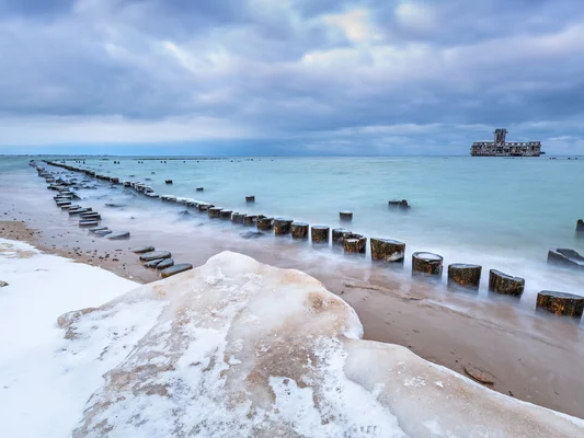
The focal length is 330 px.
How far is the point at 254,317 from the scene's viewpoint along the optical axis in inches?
118

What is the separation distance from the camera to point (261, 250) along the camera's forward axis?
716cm

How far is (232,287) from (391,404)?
2.06 m

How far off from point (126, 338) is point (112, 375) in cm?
47

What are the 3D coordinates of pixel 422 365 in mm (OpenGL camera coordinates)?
(890, -1001, -2244)

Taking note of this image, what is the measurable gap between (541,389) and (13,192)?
22.2 m

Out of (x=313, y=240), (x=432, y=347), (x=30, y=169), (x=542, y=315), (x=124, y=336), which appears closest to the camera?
(x=124, y=336)

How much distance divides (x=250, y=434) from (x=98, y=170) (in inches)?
1847

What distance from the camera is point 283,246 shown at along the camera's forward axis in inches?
291

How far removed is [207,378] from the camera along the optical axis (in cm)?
227

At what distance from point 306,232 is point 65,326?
5.56 m

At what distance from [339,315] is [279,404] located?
3.80ft

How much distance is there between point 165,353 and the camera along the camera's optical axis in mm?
2564

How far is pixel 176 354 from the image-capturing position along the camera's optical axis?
2.54 meters

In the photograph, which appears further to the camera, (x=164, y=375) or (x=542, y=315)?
(x=542, y=315)

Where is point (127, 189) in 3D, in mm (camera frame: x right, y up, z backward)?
(-9900, 1731, -19589)

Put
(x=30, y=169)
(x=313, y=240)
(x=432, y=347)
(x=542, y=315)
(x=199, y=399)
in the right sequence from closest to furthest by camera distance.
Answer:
1. (x=199, y=399)
2. (x=432, y=347)
3. (x=542, y=315)
4. (x=313, y=240)
5. (x=30, y=169)

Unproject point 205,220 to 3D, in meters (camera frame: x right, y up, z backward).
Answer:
(-2.76, -0.06, -10.40)

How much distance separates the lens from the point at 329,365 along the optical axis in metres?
2.36

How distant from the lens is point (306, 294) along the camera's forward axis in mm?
3296

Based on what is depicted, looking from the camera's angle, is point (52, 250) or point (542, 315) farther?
point (52, 250)

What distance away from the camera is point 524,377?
119 inches
